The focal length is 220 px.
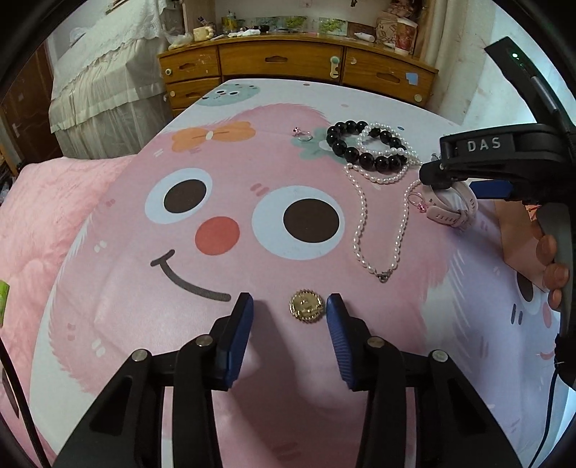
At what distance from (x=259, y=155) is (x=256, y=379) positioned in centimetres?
19.2

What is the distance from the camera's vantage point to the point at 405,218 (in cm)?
16.3

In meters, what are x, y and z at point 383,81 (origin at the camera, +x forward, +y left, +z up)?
(0.581, -0.350, 0.587)

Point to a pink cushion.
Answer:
(46, 223)

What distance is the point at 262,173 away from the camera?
19.1 cm

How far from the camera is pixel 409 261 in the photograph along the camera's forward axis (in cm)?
14.5

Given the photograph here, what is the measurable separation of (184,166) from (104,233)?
0.11 metres

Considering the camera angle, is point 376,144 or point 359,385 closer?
point 359,385

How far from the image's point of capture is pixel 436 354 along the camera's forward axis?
0.06m

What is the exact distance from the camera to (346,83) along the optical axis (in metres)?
0.64

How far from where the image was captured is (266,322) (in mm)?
124

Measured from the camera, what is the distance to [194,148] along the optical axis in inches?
8.59

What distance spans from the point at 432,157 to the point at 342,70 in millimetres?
659

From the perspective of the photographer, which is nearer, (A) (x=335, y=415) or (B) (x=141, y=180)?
(A) (x=335, y=415)

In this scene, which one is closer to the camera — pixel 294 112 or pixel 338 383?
pixel 338 383

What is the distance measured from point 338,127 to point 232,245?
0.17 metres

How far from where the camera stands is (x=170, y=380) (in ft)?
0.20

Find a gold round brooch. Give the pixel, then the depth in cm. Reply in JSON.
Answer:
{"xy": [305, 306], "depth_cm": 12.8}

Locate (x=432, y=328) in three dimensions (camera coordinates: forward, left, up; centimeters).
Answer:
(11.8, -9.8, -5.6)
